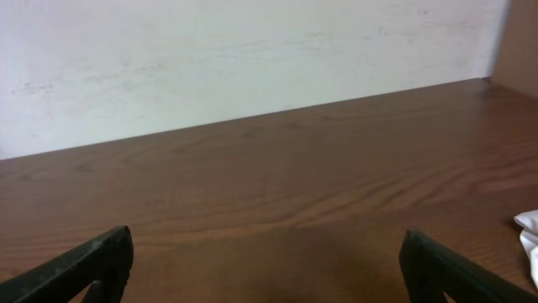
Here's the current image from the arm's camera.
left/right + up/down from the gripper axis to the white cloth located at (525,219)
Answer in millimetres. Right: 249 millimeters, down: 98 millimeters
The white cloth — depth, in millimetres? 261 millimeters
